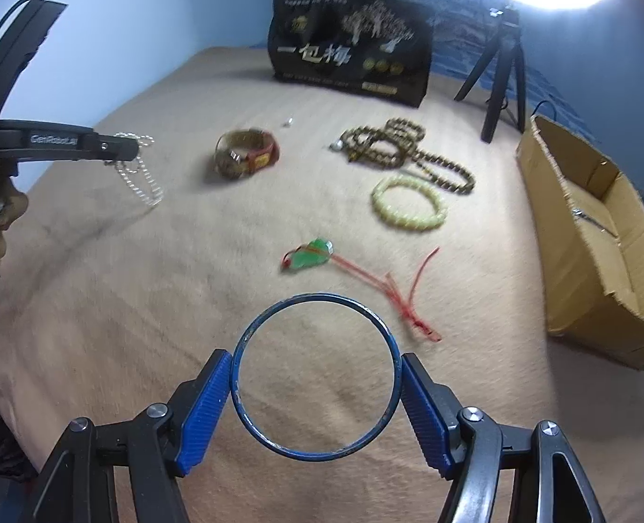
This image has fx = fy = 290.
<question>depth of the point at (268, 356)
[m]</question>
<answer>0.152 metres</answer>
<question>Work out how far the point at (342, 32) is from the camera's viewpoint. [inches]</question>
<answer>11.9 inches</answer>
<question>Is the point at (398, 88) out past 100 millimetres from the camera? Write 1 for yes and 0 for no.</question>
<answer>1</answer>
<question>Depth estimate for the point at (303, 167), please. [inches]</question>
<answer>9.7 inches</answer>
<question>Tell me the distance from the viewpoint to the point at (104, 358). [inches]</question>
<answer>5.8 inches</answer>
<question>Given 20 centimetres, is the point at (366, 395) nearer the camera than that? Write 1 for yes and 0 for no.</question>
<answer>1</answer>
